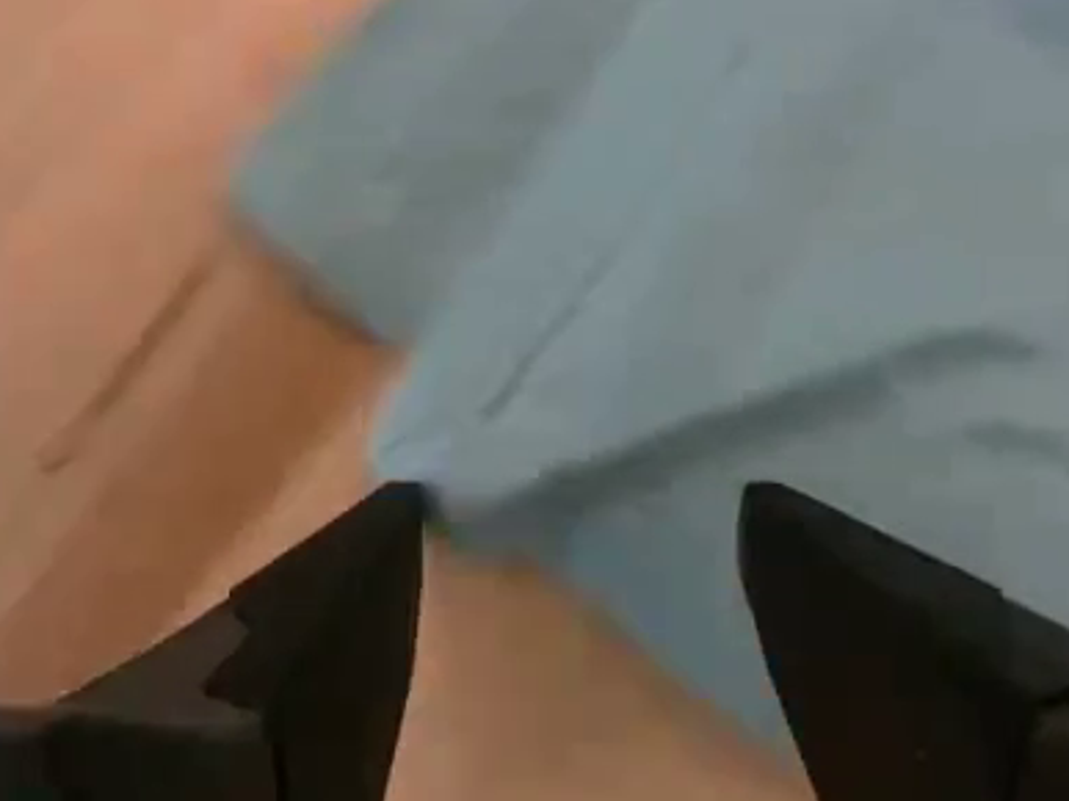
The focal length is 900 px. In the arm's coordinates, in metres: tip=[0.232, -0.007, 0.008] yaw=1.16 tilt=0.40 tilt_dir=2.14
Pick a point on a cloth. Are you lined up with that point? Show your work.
Cloth: at (830, 175)
Going straight down, the gripper lands at: (548, 500)
Offset right in the picture ≈ 0.043 m
Offset up in the picture ≈ 0.047 m
Picture right, in the arm's axes = (cos(yaw), sin(yaw)) = (cos(1.16), sin(1.16)) = (0.399, 0.917)
Picture up, in the arm's axes = (-sin(yaw), cos(yaw)) = (-0.917, 0.399)
Move = offset right · picture right + offset up · picture up = 0.043 · (0.399, 0.917) + 0.047 · (-0.917, 0.399) = (-0.026, 0.058) m
Target = tip + move = (0.232, -0.007) + (-0.026, 0.058) = (0.206, 0.051) m
Distance to move = √((-0.026)² + 0.058²) = 0.064 m
Lined up (within 0.02 m)? 0.064 ≥ 0.02, so no
